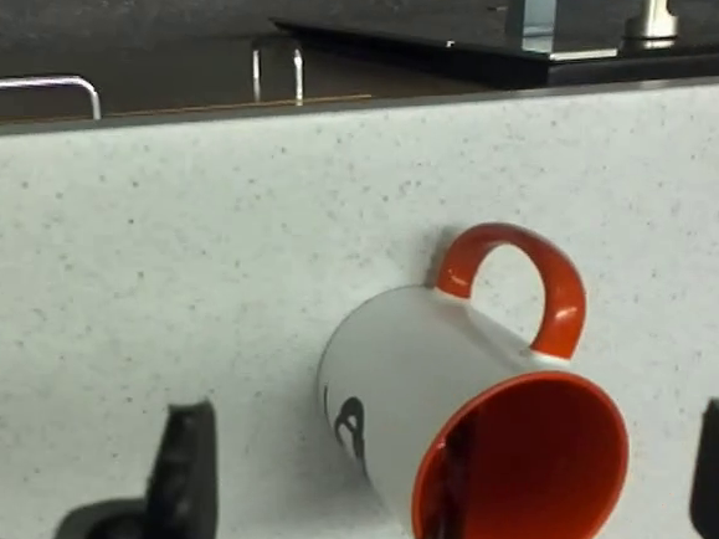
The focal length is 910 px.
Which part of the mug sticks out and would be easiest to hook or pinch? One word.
Handle

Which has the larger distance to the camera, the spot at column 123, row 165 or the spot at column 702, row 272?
The spot at column 702, row 272

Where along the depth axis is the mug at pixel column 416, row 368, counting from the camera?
Roughly 32.9 cm

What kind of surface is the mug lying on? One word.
Countertop

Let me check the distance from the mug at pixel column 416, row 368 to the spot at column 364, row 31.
Roughly 54.4 cm

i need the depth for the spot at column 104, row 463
Roughly 36.1 cm

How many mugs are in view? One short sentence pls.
There is one mug in view.

